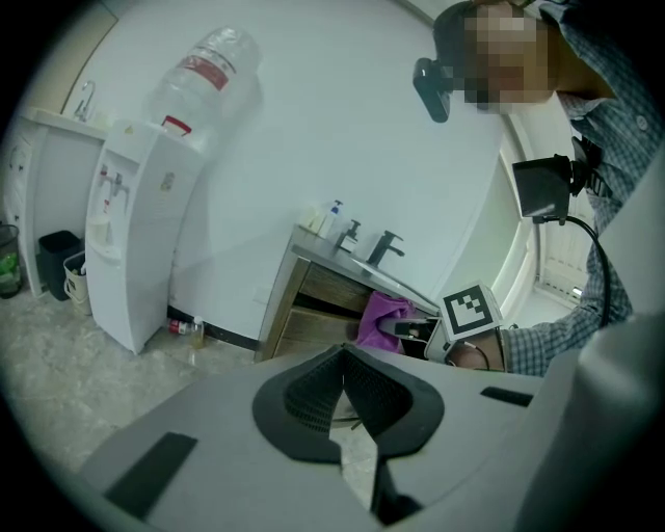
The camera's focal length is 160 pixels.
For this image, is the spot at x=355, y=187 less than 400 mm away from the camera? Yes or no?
No

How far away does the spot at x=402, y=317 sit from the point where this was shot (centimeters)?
27.7 cm

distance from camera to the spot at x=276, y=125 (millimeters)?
498 mm

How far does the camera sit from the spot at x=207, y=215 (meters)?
0.539 m

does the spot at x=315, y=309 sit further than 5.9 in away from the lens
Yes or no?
Yes

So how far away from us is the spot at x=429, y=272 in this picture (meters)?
0.968 m

